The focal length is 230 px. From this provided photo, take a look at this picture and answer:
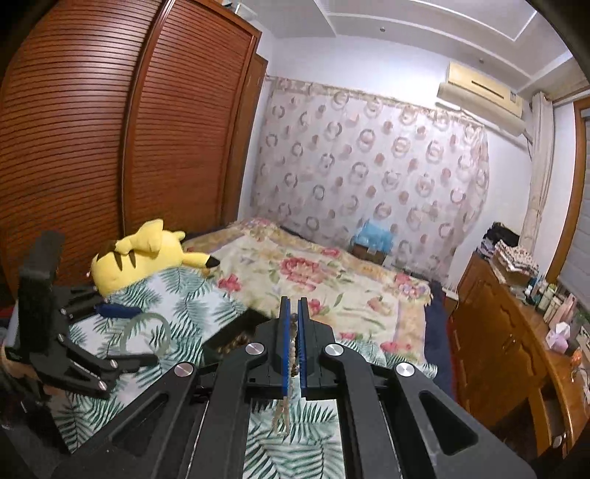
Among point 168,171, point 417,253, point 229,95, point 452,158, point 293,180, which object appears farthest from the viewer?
point 293,180

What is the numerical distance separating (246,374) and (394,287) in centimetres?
134.3

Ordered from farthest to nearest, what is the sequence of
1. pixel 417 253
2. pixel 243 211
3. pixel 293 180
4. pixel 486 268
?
pixel 243 211
pixel 293 180
pixel 417 253
pixel 486 268

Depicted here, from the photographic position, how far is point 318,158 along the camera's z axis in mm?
2054

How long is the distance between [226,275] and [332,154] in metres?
1.551

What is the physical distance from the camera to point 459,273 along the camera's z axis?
1768 mm

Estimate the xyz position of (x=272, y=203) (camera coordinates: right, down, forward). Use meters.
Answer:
(-0.220, -0.488, 2.407)

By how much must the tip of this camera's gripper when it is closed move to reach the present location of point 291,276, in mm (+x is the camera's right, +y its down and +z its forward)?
(-8, 109, 1036)

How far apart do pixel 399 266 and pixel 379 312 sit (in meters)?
1.162

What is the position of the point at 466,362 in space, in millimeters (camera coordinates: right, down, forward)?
(1228, 806, 1106)

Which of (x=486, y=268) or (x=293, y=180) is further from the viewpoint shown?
(x=293, y=180)

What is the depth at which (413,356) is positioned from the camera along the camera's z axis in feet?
2.498

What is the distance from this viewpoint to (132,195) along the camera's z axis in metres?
0.842

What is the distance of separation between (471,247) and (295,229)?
1.815 m

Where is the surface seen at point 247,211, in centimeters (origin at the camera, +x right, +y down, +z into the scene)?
(-52.9, -43.4, 258.4)

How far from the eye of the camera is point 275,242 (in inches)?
58.89

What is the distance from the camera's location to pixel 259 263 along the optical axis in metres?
1.223

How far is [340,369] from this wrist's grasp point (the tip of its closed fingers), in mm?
62

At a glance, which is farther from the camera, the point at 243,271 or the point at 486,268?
the point at 486,268

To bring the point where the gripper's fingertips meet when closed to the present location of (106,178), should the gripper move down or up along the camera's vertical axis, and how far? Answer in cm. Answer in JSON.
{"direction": "up", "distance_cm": 34.6}

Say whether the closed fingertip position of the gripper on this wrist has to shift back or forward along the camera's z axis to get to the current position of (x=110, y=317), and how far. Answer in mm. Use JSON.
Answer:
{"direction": "forward", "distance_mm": 64}

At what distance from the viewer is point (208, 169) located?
4.099 ft

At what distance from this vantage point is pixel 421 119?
1.548 m

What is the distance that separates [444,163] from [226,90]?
180.8cm

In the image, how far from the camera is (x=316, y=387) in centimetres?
6.5

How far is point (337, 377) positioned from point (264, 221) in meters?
1.628

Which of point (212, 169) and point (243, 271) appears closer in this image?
point (243, 271)
